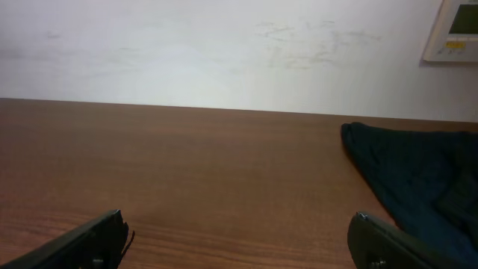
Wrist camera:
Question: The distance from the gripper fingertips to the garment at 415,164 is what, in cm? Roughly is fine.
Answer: Around 43 centimeters to the garment at 415,164.

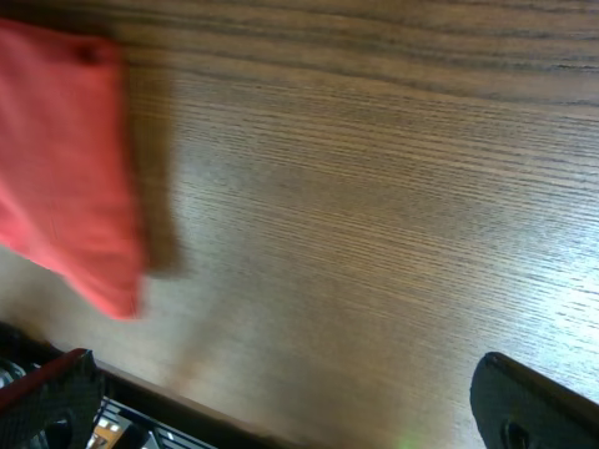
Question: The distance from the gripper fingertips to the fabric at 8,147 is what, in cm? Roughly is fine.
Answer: Around 23 centimeters to the fabric at 8,147.

